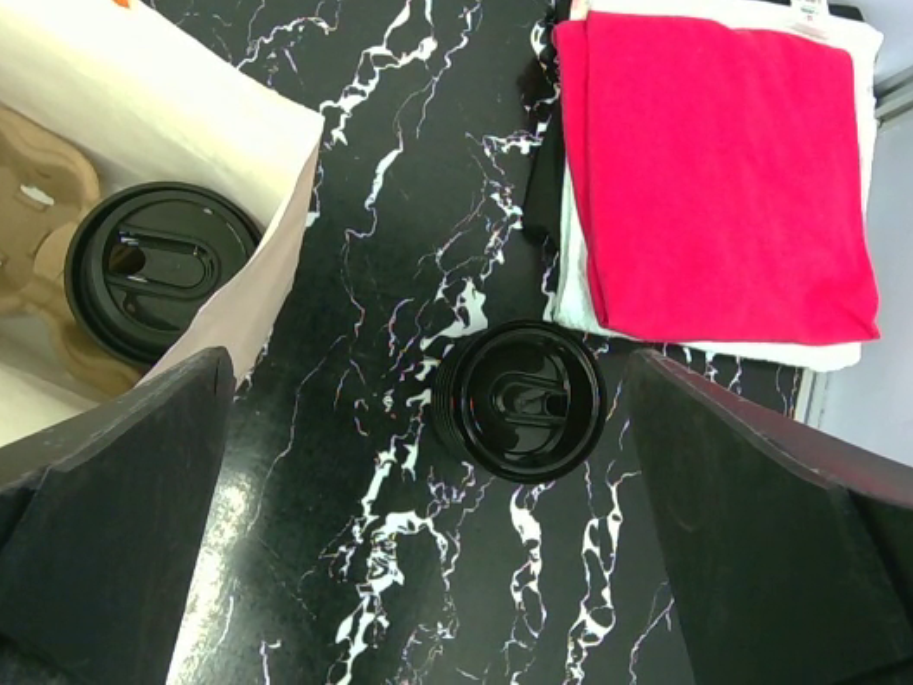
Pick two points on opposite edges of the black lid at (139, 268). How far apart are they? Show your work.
True size ≈ 7.9 cm
Edge pixels: (87, 327), (209, 191)
Apparent size = √((209 − 87)² + (327 − 191)²) = 183 px
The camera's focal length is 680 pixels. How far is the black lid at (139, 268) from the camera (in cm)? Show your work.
Distance = focal length × true size / apparent size = 680 × 7.9 / 183 = 29.4 cm
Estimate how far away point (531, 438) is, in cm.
38.6
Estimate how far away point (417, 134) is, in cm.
47.3
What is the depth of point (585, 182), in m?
0.45
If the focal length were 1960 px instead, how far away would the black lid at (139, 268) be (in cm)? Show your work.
Distance = focal length × true size / apparent size = 1960 × 7.9 / 183 = 84.6 cm
